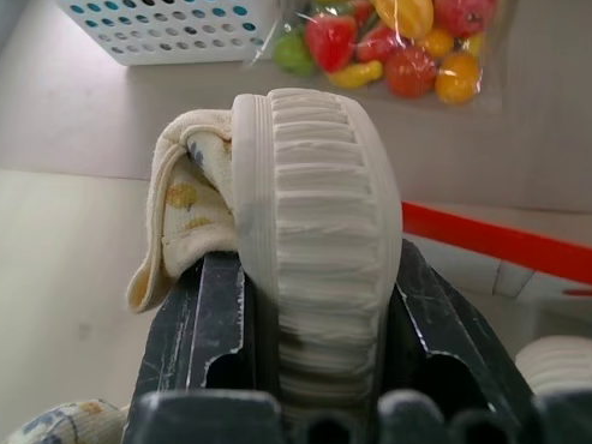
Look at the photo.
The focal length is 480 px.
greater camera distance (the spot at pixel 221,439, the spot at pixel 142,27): spot at pixel 142,27
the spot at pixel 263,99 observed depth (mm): 80
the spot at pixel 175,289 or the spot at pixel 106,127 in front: spot at pixel 175,289
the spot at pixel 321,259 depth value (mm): 62
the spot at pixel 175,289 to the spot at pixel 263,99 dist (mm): 35
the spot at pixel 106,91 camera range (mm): 371
